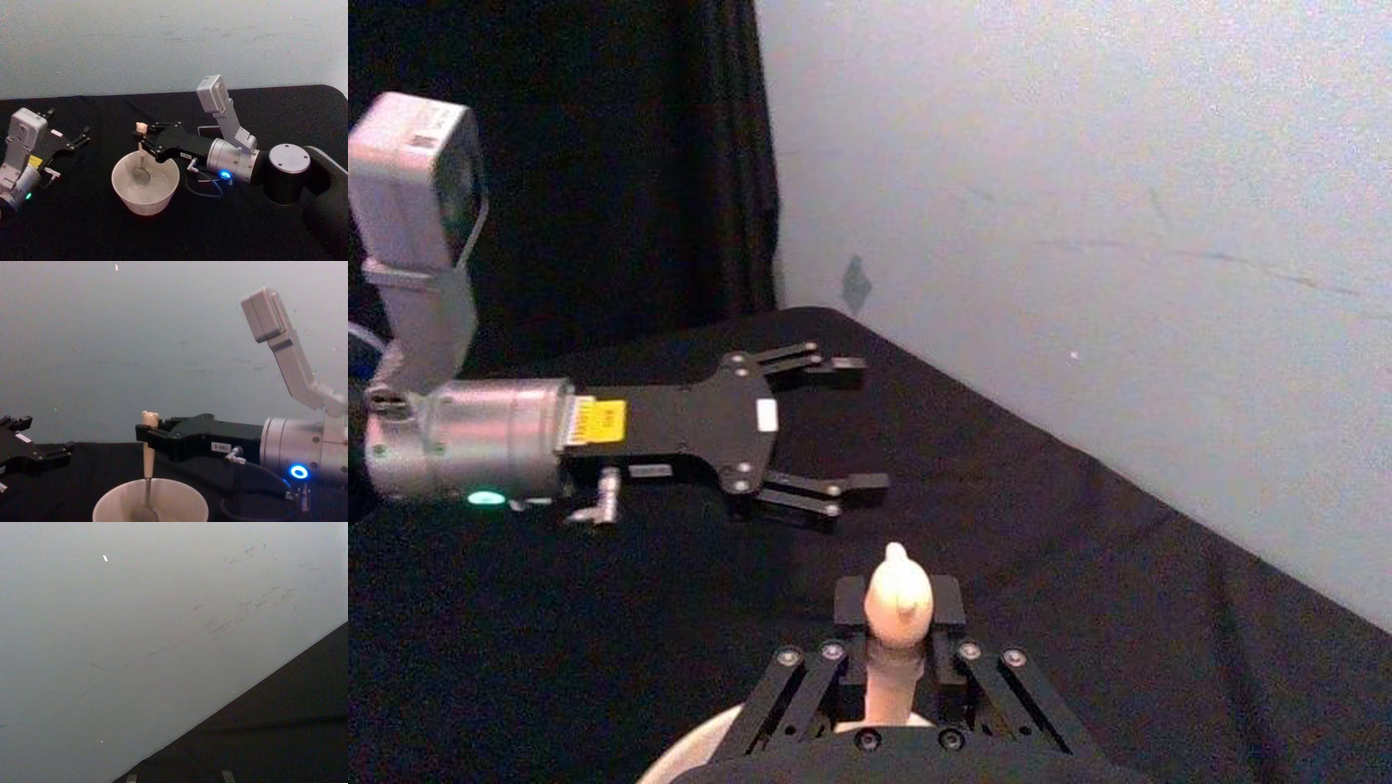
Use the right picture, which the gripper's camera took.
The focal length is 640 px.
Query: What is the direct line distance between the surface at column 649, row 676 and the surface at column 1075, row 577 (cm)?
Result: 25.5 centimeters.
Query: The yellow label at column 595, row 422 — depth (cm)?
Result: 29.7 centimeters.
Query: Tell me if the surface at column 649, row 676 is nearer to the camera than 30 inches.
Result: Yes.
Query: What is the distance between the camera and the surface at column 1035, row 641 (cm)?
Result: 35.9 centimeters.
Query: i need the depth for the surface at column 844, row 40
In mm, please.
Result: 660 millimeters.
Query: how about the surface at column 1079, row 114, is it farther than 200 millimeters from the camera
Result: Yes.
